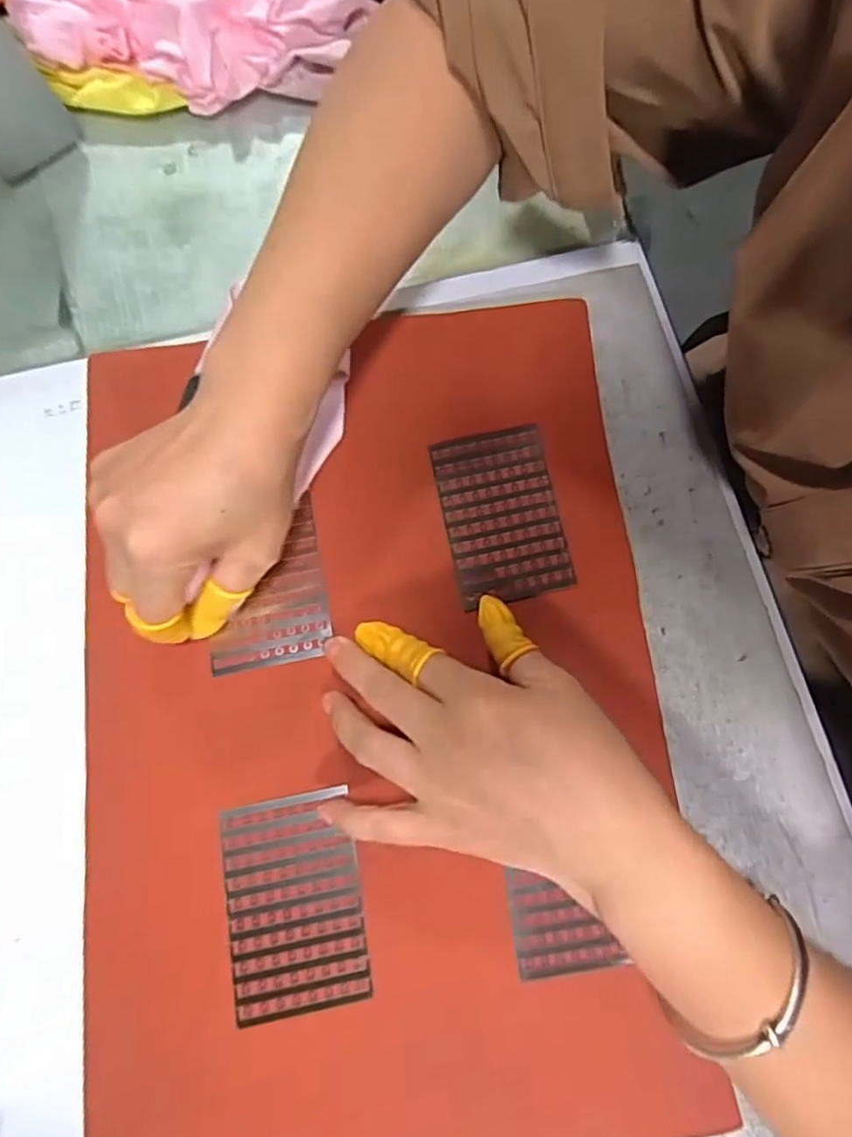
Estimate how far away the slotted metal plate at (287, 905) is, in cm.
27.2
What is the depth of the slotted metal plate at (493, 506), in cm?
31.2
